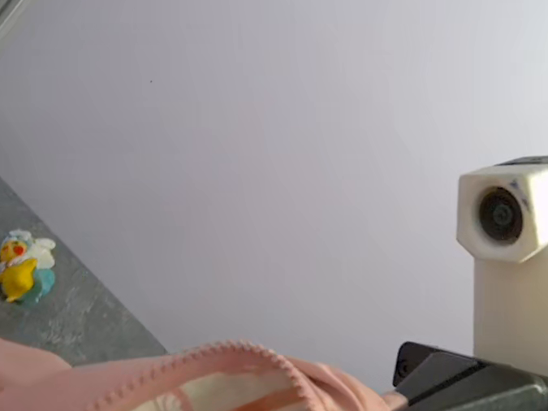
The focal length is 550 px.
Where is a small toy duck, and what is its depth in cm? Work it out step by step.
Location: (25, 261)
Opposite edges: (17, 302), (34, 238)
Size in the image = √((34 - 17)² + (302 - 238)²) = 66 px
Actual size ≈ 6.0 cm
Depth = focal length × actual size / size in the image = 550 × 6.0 / 66 = 50.0 cm
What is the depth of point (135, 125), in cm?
66.7
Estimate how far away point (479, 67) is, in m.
0.65
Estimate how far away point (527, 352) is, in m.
0.22
